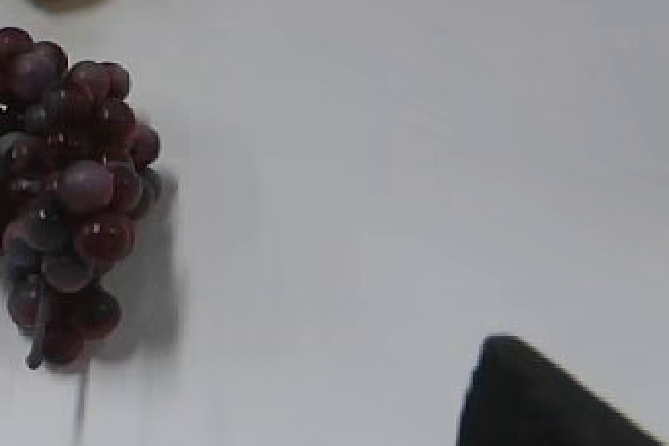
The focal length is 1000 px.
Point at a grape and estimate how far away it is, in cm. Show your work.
Position in the image: (88, 183)
Endpoints: (58, 187), (113, 187)
Apparent size = 113 - 58 = 55 px
Actual size: about 1.8 cm
Depth = focal length * actual size / apparent size = 1000 * 1.8 / 55 = 32.7 cm
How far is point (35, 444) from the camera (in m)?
0.35
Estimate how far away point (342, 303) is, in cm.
38.1
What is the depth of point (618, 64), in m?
0.45
